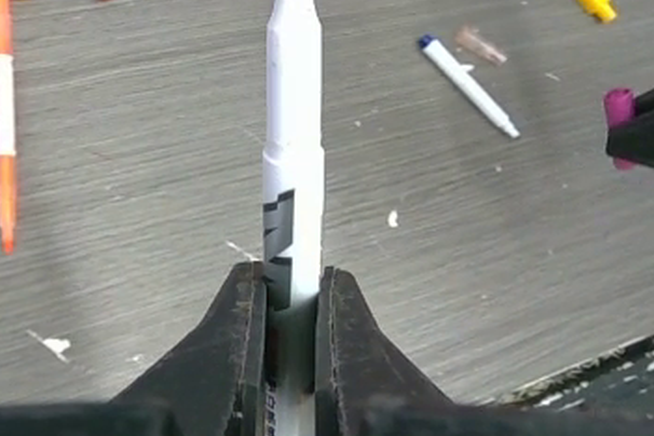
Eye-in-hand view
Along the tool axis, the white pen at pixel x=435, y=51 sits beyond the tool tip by 0.26m.
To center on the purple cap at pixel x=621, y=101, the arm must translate right.
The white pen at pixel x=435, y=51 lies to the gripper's right.
